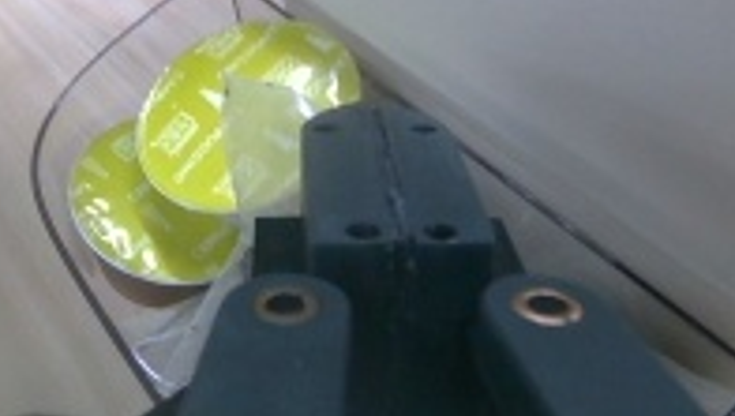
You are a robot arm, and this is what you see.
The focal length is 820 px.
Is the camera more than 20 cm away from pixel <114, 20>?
Yep

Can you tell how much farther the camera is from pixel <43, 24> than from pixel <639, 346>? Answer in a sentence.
The additional distance from the camera to pixel <43, 24>, beyond pixel <639, 346>, is 32.3 cm.

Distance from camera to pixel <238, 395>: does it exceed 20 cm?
Nope

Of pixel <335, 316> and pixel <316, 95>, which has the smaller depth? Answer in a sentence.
Out of pixel <335, 316> and pixel <316, 95>, closest to the camera is pixel <335, 316>.

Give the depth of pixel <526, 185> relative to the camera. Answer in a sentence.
The z-distance from the camera to pixel <526, 185> is 15.5 cm.

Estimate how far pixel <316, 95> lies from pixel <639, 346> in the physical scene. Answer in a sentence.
A straight line from pixel <639, 346> to pixel <316, 95> would be 11.9 cm long.

